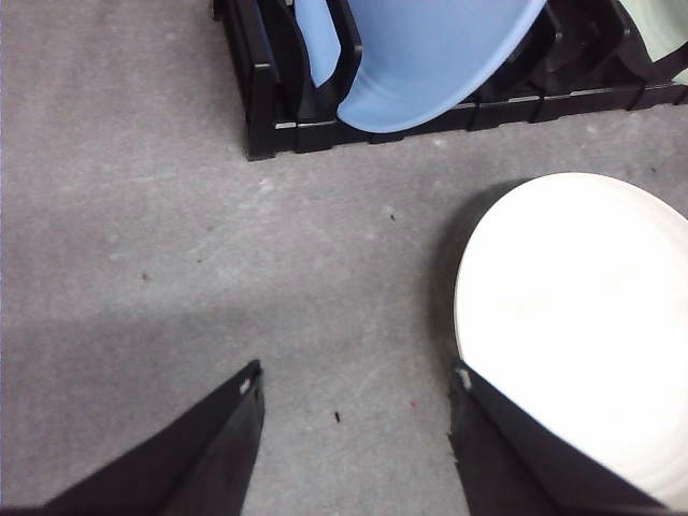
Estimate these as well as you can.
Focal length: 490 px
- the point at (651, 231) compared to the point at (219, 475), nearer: point at (219, 475)
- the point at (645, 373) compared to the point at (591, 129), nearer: point at (645, 373)
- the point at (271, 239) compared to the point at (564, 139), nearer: point at (271, 239)
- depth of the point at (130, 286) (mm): 257
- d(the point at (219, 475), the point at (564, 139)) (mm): 355
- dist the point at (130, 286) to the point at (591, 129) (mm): 341
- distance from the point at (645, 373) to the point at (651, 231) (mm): 97
